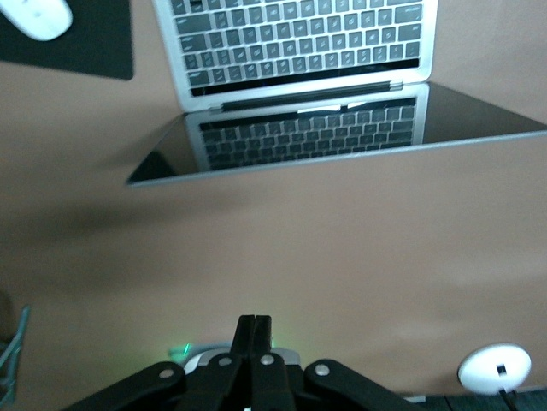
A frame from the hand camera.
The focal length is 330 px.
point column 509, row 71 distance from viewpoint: 400 mm
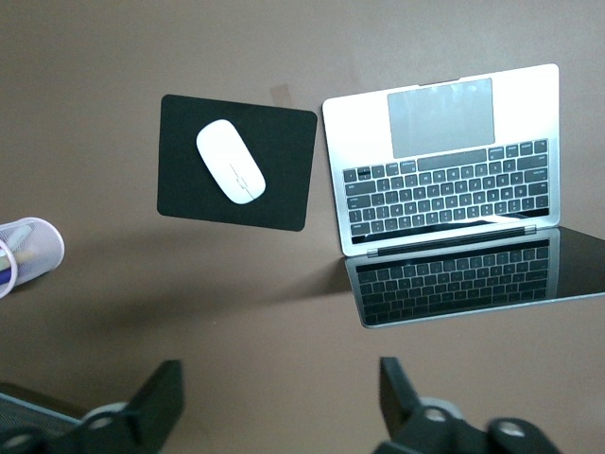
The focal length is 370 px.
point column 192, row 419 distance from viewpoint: 574 mm
